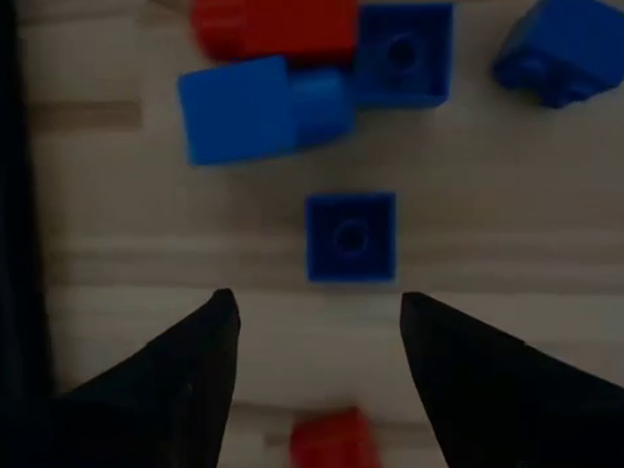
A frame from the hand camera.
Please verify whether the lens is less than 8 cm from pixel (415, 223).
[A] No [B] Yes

[A] No

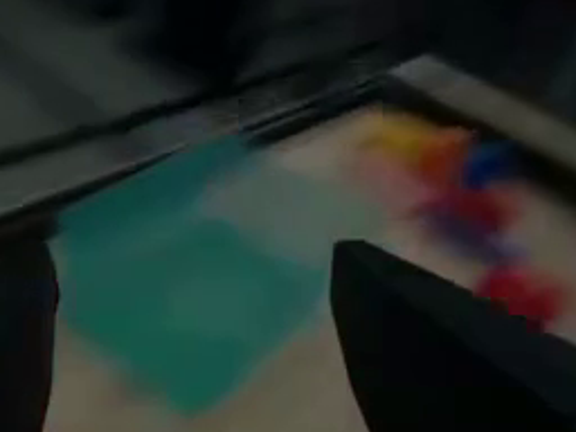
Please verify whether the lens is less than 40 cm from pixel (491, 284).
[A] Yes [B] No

[B] No

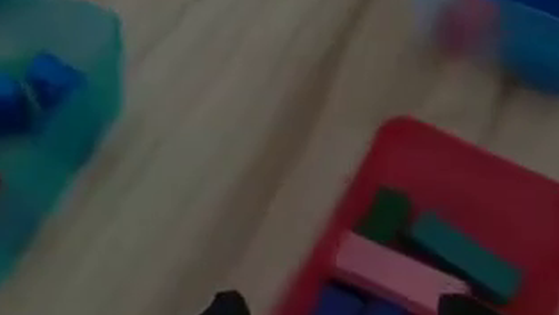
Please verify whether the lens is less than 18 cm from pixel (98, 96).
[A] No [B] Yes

[A] No

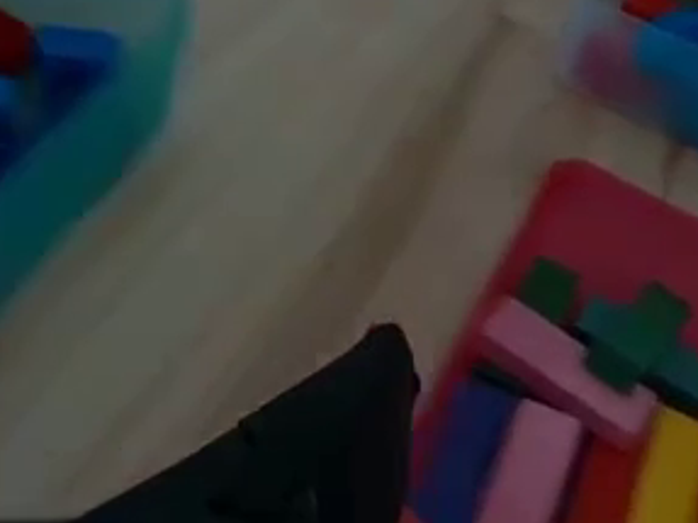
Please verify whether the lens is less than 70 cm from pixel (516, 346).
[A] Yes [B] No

[A] Yes

